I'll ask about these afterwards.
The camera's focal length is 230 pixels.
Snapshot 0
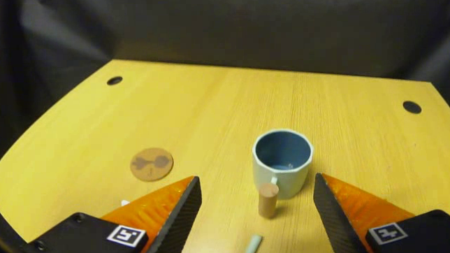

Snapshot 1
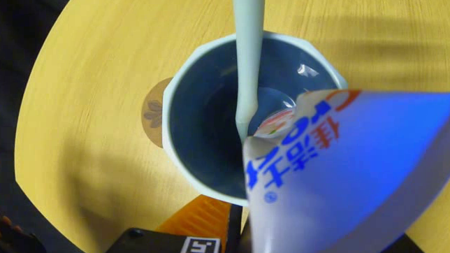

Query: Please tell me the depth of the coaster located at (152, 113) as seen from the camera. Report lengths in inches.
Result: Roughly 9.3 in.
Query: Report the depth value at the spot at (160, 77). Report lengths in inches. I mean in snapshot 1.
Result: Roughly 9.5 in.
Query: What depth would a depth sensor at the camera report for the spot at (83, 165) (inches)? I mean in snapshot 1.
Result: Roughly 10.9 in.
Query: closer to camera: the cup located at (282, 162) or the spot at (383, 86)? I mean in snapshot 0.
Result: The cup located at (282, 162).
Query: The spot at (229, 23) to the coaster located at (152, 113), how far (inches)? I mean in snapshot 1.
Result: Roughly 5.6 in.
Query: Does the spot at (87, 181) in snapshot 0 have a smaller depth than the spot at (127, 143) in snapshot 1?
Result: No.
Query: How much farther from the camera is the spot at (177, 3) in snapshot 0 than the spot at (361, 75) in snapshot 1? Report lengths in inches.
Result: 13.3 in.
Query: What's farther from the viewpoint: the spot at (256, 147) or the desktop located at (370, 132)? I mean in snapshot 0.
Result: The desktop located at (370, 132).
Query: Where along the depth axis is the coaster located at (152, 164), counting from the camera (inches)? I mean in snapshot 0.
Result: Roughly 15.5 in.
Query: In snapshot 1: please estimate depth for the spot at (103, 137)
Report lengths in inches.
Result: Roughly 10.5 in.
